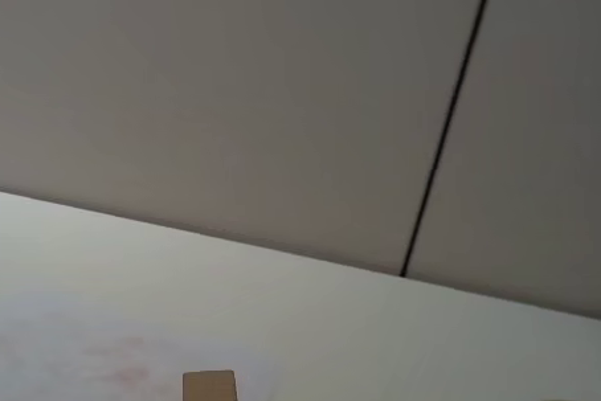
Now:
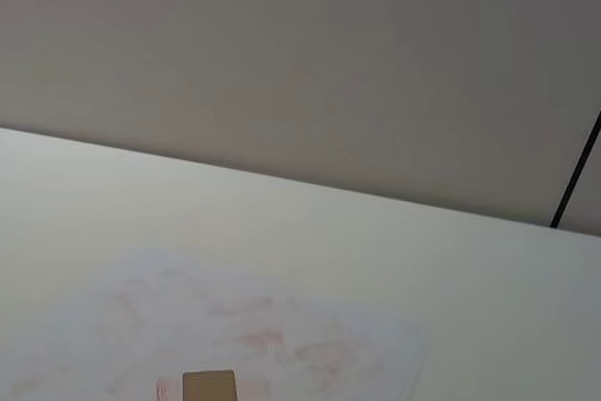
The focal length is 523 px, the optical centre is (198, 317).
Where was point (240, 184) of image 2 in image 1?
[127, 232]
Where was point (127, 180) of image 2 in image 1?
[19, 225]
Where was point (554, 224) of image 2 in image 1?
[403, 273]
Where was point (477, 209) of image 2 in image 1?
[336, 258]
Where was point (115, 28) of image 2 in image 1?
[9, 83]
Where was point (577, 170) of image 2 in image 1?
[412, 226]
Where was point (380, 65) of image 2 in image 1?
[247, 131]
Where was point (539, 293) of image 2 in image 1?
[379, 332]
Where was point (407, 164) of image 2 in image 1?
[275, 217]
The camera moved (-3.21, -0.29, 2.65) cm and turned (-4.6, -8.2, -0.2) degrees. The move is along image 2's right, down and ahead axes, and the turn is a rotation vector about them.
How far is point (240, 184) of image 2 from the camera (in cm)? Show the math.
Match in image 1: (127, 232)
Lens distortion: small
Without the rotation = (127, 232) rotated by (4.6, 8.2, 0.2) degrees = (202, 189)
Disparity in x = 202 - 240 = -38 px
Pixels from centre = 202 - 198 = 4 px
Depth = (focal length * move right - pixels from centre * move ahead) / disparity = (523 * (-3.21) - 4 * 2.65) / (-38) = (-1678.83 - 10.6) / (-38) = -1689.43 / (-38) = 44.5 cm
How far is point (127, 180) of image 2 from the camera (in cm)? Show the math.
Match in image 1: (19, 225)
Lens distortion: small
Without the rotation = (19, 225) rotated by (4.6, 8.2, 0.2) degrees = (97, 185)
Disparity in x = 97 - 127 = -30 px
Pixels from centre = 97 - 198 = -101 px
Depth = (focal length * move right - pixels from centre * move ahead) / disparity = (523 * (-3.21) - (-101) * 2.65) / (-30) = (-1678.83 - (-267.65)) / (-30) = -1411.18 / (-30) = 47.0 cm
